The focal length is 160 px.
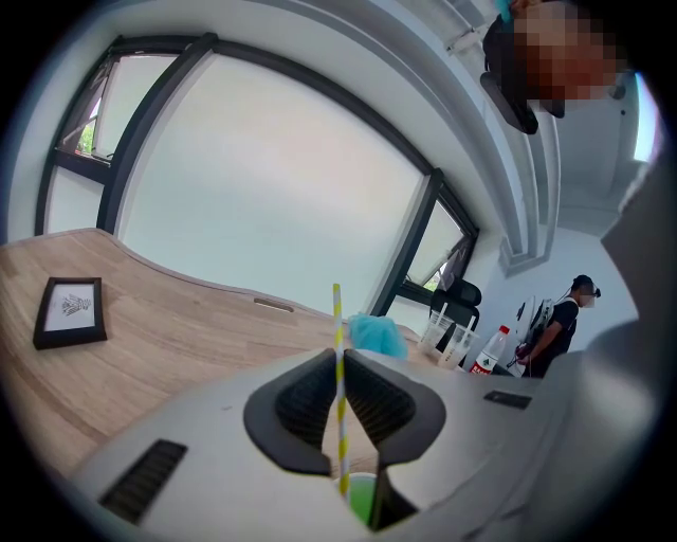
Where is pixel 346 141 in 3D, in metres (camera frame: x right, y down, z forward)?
(0.046, -0.683, 0.719)

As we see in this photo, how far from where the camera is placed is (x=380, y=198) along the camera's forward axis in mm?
893

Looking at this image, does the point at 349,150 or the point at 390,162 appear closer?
the point at 349,150

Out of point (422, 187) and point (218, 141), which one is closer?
point (218, 141)

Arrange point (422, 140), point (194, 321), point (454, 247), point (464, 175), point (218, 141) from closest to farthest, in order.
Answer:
1. point (194, 321)
2. point (218, 141)
3. point (422, 140)
4. point (464, 175)
5. point (454, 247)

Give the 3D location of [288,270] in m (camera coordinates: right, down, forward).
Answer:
(-0.253, 0.006, 0.797)

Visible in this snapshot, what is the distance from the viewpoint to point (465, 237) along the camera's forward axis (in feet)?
4.612

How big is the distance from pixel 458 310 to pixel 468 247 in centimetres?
84.7

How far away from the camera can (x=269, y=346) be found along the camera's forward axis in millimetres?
267

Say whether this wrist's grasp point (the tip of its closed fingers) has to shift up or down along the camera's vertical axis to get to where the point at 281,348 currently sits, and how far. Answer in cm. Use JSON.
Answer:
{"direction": "down", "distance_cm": 9.9}

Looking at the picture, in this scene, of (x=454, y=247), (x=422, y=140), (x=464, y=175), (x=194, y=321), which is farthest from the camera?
(x=454, y=247)

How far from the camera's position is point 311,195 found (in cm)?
73.9

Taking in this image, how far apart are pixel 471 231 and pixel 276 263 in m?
1.760

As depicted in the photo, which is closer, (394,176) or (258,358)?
(258,358)

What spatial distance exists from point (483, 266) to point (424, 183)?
40.19 inches

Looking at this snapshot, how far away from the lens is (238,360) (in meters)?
0.203

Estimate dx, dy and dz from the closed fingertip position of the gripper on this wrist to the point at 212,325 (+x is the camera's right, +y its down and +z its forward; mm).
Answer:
(-235, 49, 127)

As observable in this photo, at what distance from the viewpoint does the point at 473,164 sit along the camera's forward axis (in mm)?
674

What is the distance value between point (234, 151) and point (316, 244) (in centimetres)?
59.4

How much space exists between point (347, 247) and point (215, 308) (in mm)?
718

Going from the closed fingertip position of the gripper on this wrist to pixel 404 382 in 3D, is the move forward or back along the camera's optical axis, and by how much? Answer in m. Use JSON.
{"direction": "back", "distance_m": 0.056}

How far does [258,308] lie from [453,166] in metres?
1.284

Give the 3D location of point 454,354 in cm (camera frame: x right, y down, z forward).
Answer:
(38.2, 27.8, 41.9)

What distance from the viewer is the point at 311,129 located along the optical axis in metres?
0.638

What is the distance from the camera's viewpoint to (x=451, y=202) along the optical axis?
1072 mm

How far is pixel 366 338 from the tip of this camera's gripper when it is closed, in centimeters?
30.5

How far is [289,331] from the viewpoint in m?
0.341
